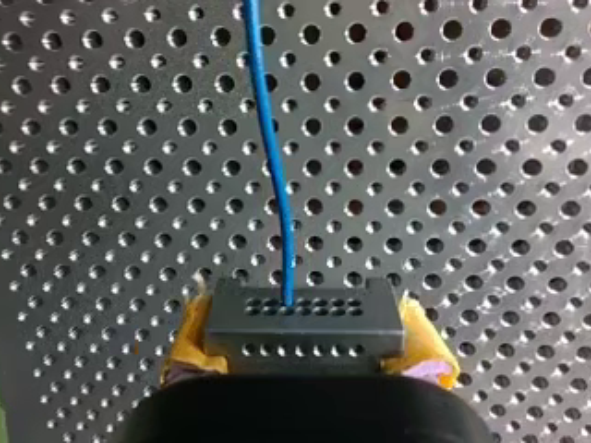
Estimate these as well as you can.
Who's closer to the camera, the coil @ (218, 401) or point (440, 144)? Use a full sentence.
I can't find the coil in this picture.
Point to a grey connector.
(305, 320)
